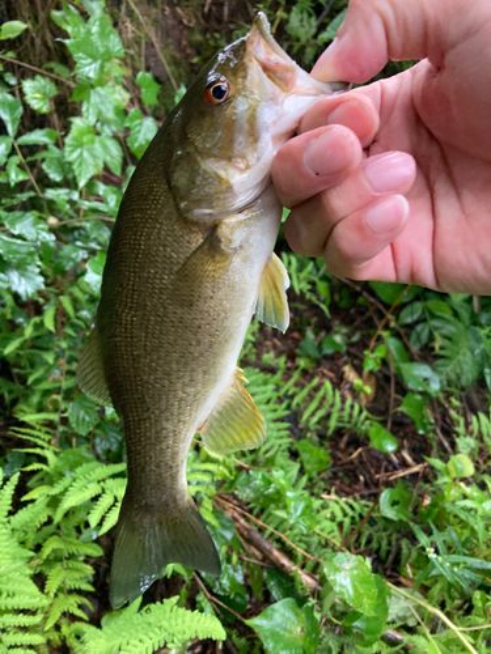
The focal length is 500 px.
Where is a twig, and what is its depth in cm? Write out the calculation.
Pixel: (271, 551)
Opposite edges: (227, 512), (318, 590)
Size in the image = √((318 − 227)² + (590 − 512)²) = 120 px
Physical size ≈ 9.0 cm
Distance from the camera = focal length × physical size / size in the image = 500 × 9.0 / 120 = 37.5 cm
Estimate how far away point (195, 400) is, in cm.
24.0
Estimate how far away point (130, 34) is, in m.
0.499
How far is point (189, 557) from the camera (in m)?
0.248
